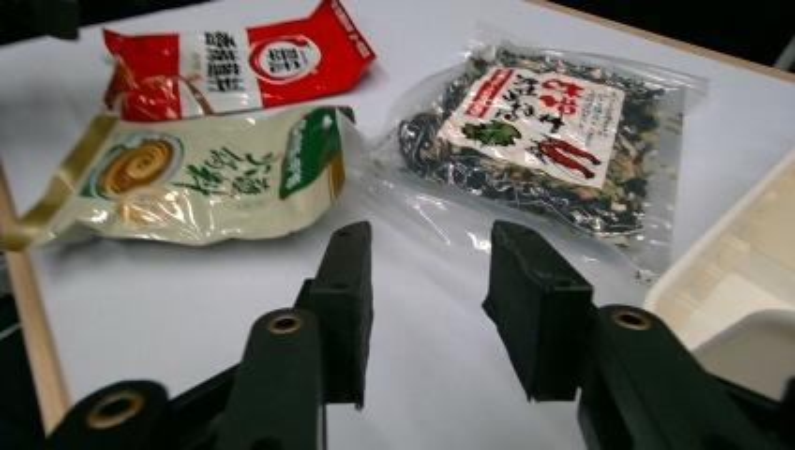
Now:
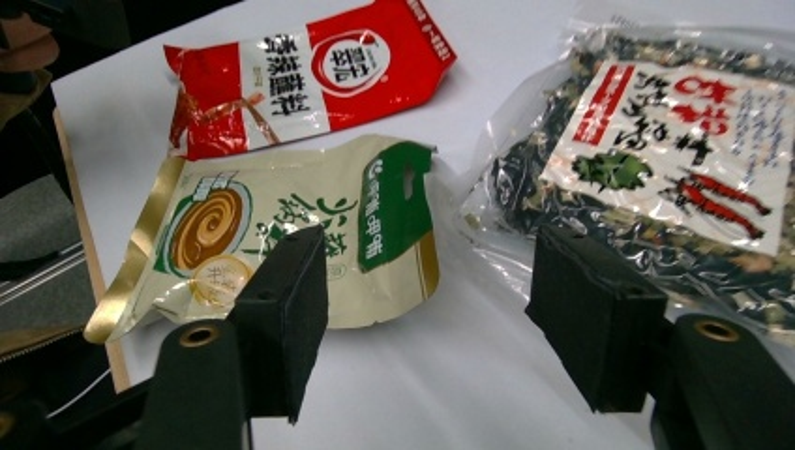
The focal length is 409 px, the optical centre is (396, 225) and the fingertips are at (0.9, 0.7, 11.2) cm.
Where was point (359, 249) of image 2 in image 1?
[280, 185]
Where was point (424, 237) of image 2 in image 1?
[335, 159]
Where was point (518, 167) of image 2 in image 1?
[419, 128]
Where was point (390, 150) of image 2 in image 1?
[314, 114]
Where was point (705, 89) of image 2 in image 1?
[563, 87]
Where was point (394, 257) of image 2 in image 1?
[310, 182]
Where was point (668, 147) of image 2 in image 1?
[533, 120]
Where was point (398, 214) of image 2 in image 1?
[315, 153]
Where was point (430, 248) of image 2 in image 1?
[339, 166]
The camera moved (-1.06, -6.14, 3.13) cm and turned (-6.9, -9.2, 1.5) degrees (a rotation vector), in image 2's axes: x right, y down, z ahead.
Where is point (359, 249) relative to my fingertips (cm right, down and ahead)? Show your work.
Same point in image 1: (280, 185)
Lens distortion: small
Without the rotation = (280, 185) rotated by (6.9, 9.2, -1.5) degrees = (345, 139)
Parallax in y = 139 - 249 = -110 px
Pixels from centre = 139 - 225 = -86 px
Depth = (focal length * move down - pixels from centre * move ahead) / parallax = (409 * (-6.14) - (-86) * 3.13) / (-110) = (-2511.26 - (-269.18)) / (-110) = -2242.08 / (-110) = 20.4 cm
Right of the camera = (x - centre x) * depth / focal length = (359 - 396) * 20.4 / 409 = -1.8 cm
Down from the camera = (y - centre y) * depth / focal length = (249 - 225) * 20.4 / 409 = 1.2 cm
From the fingertips = (right, down, depth) - fingertips = (-1.8, 1.2, 20.4) - (0.9, 0.7, 11.2) = (-2.7, 0.5, 9.2) cm
If I closed now, would that point be between the fingertips? no
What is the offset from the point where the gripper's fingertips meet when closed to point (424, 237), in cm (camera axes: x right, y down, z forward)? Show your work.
Same point in image 1: (335, 159)
Lens distortion: small
Without the rotation = (335, 159) rotated by (6.9, 9.2, -1.5) degrees = (398, 109)
Parallax in y = 109 - 237 = -128 px
Pixels from centre = 109 - 225 = -116 px
Depth = (focal length * move down - pixels from centre * move ahead) / parallax = (409 * (-6.14) - (-116) * 3.13) / (-128) = (-2511.26 - (-363.08)) / (-128) = -2148.18 / (-128) = 16.8 cm
Right of the camera = (x - centre x) * depth / focal length = (424 - 396) * 16.8 / 409 = 1.2 cm
Down from the camera = (y - centre y) * depth / focal length = (237 - 225) * 16.8 / 409 = 0.5 cm
From the fingertips = (right, down, depth) - fingertips = (1.2, 0.5, 16.8) - (0.9, 0.7, 11.2) = (0.3, -0.2, 5.6) cm
If I closed now, would that point be between the fingertips? no
